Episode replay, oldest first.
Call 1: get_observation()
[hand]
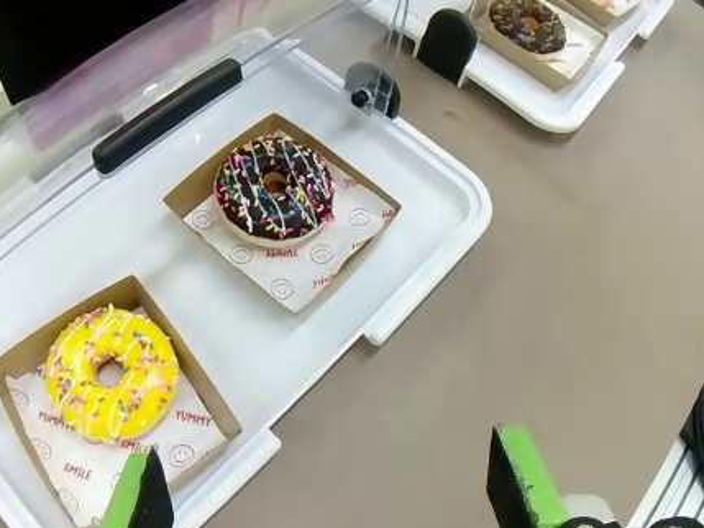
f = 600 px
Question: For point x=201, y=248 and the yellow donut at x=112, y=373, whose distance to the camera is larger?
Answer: point x=201, y=248

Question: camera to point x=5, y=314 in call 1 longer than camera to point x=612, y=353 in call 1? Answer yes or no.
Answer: No.

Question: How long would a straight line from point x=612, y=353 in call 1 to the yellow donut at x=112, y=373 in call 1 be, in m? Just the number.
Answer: 0.408

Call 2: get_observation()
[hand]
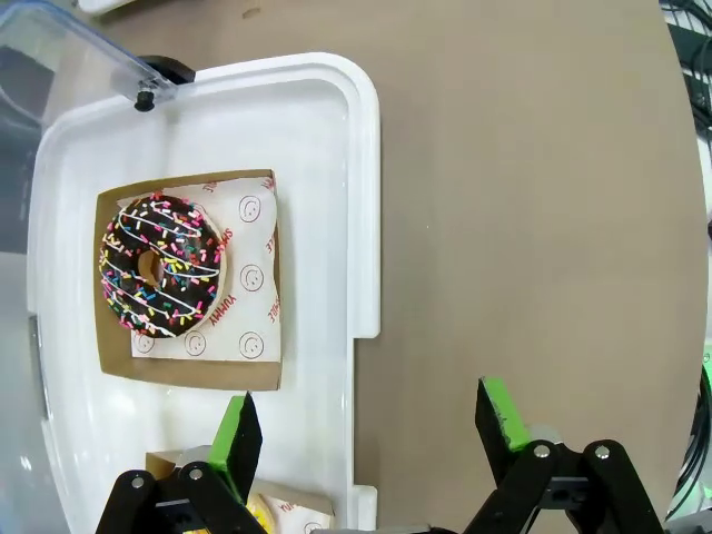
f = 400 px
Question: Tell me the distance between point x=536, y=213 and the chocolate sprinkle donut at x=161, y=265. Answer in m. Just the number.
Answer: 0.240

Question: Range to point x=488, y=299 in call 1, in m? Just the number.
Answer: 0.487

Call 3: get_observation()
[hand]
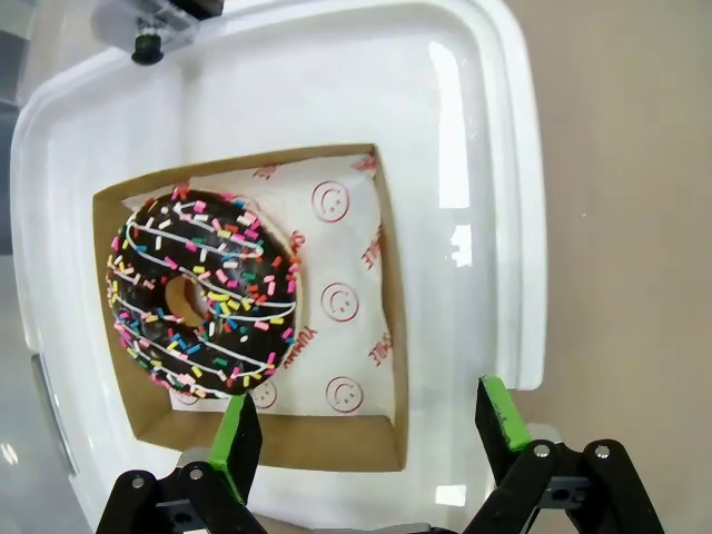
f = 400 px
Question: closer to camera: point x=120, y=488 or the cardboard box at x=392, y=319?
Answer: point x=120, y=488

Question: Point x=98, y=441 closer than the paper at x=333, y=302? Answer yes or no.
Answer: No.

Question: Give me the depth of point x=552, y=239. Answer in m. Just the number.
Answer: 0.163

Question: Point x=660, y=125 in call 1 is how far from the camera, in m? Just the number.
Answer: 0.629

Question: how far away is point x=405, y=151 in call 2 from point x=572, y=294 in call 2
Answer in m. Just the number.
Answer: 0.143

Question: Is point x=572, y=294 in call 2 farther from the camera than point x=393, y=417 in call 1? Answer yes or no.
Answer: No.

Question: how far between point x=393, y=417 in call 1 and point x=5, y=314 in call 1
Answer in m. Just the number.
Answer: 0.310

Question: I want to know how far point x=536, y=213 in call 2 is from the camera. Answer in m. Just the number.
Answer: 0.238

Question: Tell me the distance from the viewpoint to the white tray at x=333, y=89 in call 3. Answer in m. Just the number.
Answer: 0.168

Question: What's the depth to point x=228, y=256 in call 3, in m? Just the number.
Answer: 0.145

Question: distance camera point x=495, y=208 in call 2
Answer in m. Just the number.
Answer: 0.242

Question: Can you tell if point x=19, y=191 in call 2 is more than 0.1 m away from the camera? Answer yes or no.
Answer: Yes.

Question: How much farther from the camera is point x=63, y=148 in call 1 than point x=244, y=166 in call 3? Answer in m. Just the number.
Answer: 0.123

